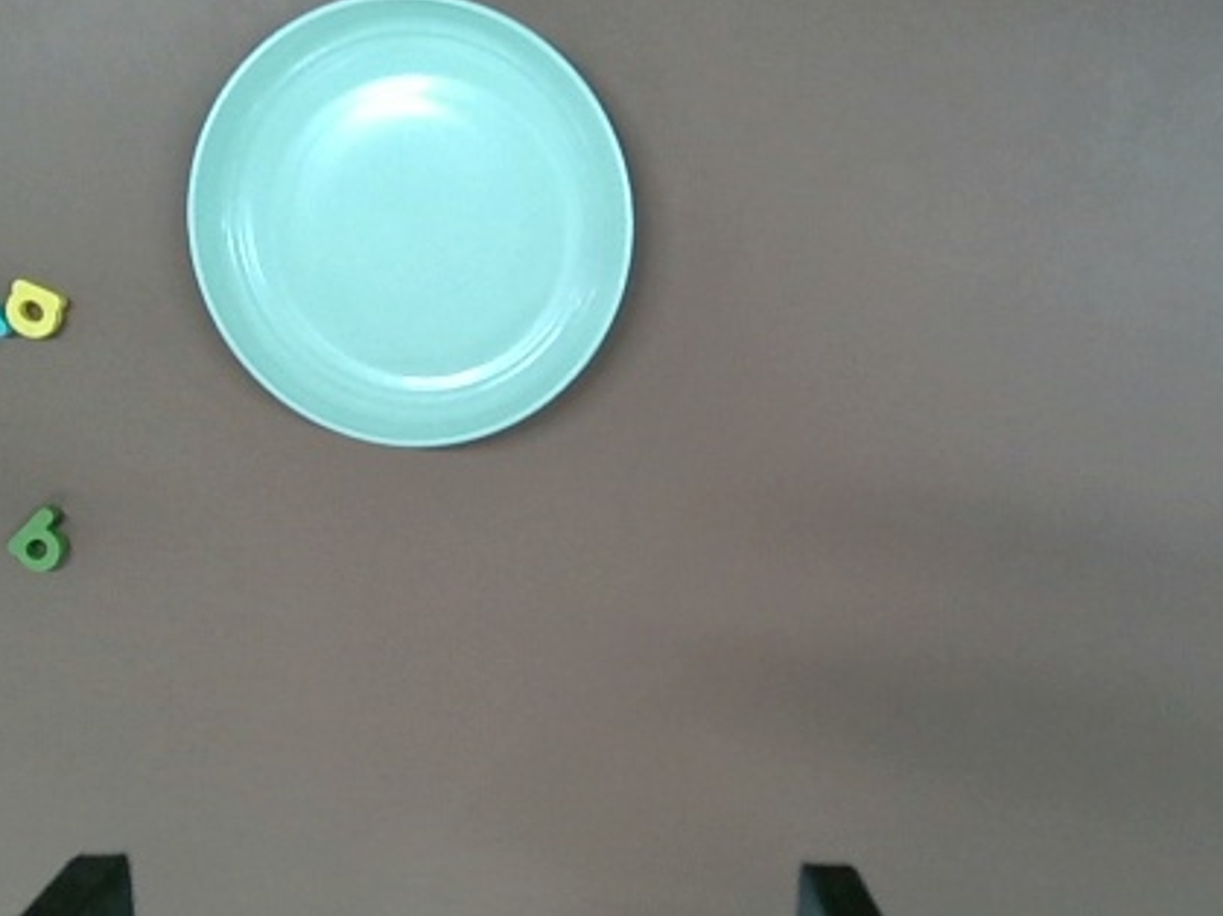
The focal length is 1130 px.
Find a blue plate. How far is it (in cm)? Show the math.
Position in the image: (410, 208)
Endpoints: (191, 218), (631, 218)
Size in the image = 631 - 191 = 440 px
Physical size ≈ 19.7 cm
Depth = focal length * physical size / size in the image = 1130 * 19.7 / 440 = 50.6 cm
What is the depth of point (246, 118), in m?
0.499
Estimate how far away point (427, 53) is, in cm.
49.6
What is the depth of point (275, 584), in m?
0.575
